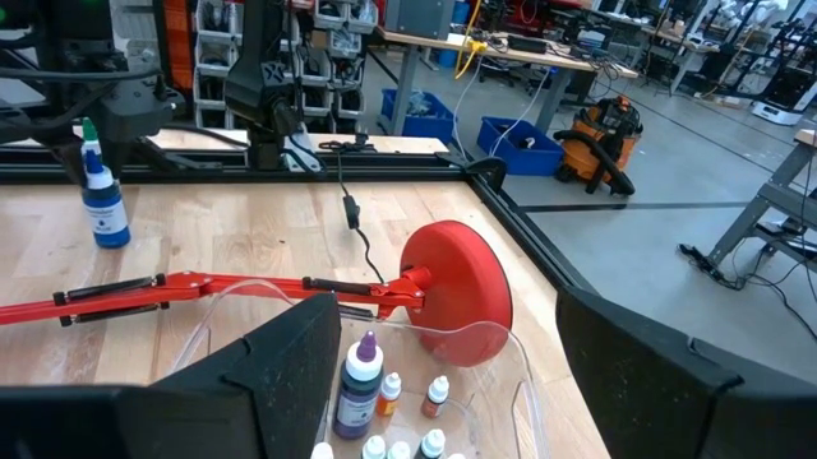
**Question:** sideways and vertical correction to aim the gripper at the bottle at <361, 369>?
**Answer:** 4.7 centimetres to the left; 15.3 centimetres down.

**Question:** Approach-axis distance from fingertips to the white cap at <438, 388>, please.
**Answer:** Roughly 21.1 centimetres.

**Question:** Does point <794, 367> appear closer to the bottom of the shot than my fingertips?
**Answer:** Yes.

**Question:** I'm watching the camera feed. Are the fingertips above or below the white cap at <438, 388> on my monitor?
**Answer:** Above.

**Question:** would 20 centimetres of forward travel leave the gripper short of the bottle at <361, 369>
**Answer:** No.

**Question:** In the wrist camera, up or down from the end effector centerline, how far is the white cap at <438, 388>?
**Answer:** 21.5 centimetres down.

